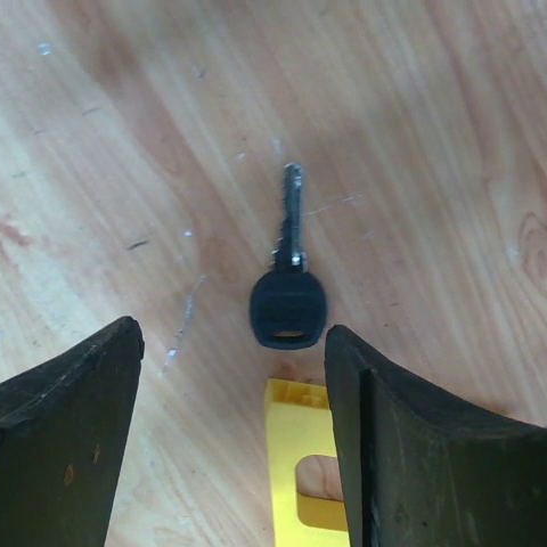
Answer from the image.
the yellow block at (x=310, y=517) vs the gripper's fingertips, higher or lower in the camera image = Lower.
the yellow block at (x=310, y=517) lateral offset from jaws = Right 0.03 m.
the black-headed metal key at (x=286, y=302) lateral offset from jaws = Right 0.02 m.
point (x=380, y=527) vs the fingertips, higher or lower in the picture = Lower.
